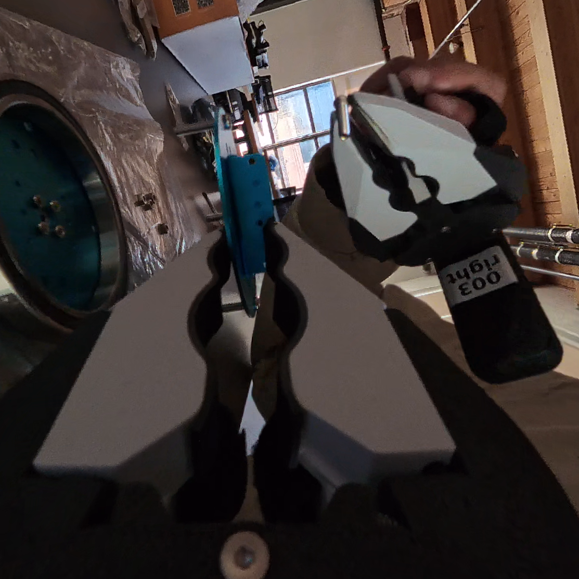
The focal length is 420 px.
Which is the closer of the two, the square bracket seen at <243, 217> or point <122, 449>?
point <122, 449>
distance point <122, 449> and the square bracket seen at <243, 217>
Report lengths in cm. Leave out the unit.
9.0
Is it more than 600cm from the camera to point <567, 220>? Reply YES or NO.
NO.
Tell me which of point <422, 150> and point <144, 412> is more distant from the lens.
point <422, 150>
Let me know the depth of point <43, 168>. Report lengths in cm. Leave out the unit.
15.2
